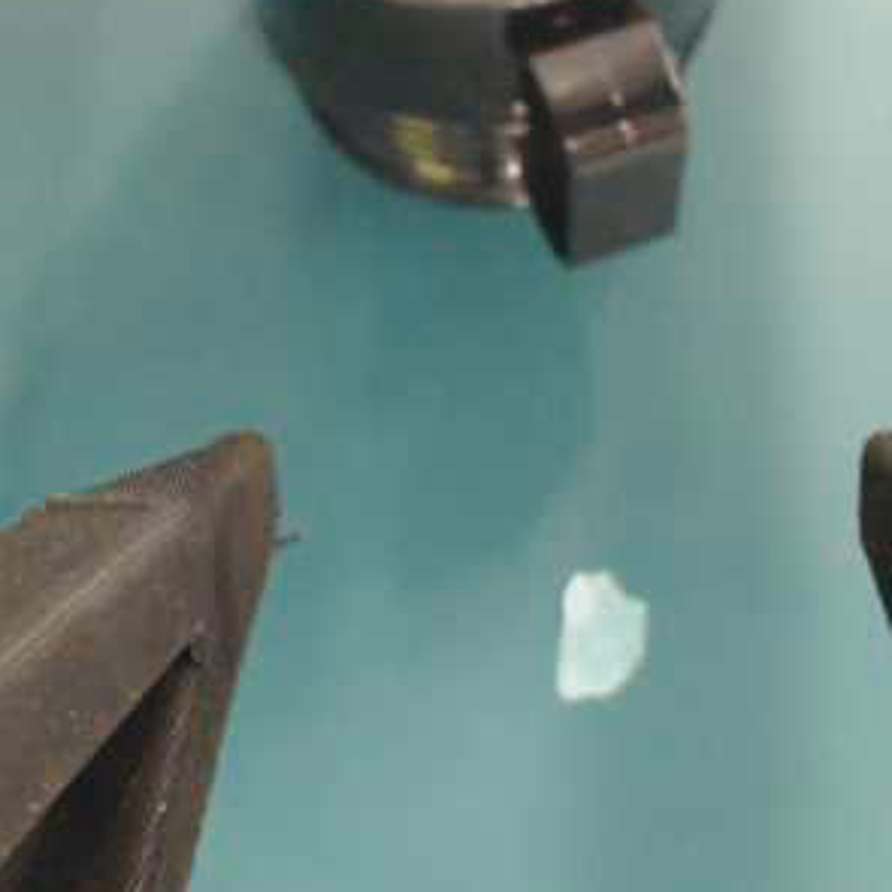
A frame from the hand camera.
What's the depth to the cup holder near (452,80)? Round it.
25 centimetres

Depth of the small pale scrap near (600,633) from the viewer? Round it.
27 centimetres

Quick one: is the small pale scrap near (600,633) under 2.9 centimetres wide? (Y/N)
Y

